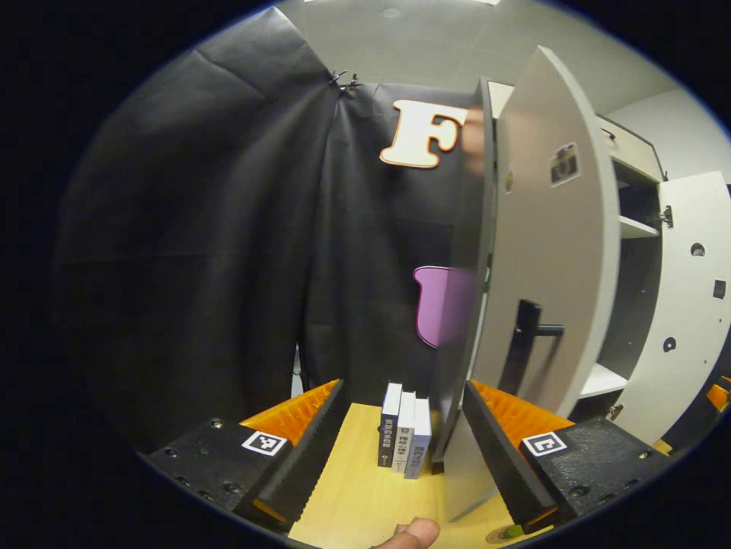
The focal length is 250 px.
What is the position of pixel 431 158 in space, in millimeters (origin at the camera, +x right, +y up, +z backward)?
(185, 400, -642)

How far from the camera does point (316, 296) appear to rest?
68.4cm

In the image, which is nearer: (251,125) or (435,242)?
(251,125)

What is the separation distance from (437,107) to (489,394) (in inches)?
35.55

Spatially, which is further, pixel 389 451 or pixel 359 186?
pixel 359 186

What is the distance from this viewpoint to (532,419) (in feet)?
0.24

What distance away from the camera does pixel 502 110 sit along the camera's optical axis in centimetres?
27.7

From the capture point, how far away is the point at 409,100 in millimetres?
636

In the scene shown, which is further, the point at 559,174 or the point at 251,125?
the point at 251,125

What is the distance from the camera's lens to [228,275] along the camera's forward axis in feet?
1.39

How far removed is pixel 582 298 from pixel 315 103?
0.82 meters

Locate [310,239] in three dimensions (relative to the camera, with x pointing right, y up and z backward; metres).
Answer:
(-0.157, 0.109, -0.665)

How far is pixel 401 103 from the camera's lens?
0.64m

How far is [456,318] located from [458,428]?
255 mm

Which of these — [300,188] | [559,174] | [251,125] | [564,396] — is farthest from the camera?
[300,188]

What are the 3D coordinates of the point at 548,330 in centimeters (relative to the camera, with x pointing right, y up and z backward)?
(12.1, -4.4, -12.5)

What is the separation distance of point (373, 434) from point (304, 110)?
1081 mm

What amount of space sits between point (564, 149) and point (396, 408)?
1.871 feet

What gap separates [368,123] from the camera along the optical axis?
669 mm

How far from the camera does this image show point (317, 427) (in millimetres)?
90

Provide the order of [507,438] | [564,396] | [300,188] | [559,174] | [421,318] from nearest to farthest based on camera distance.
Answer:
[507,438] < [564,396] < [559,174] < [300,188] < [421,318]

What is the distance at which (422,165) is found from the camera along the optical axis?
2.128ft

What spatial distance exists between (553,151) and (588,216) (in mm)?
95
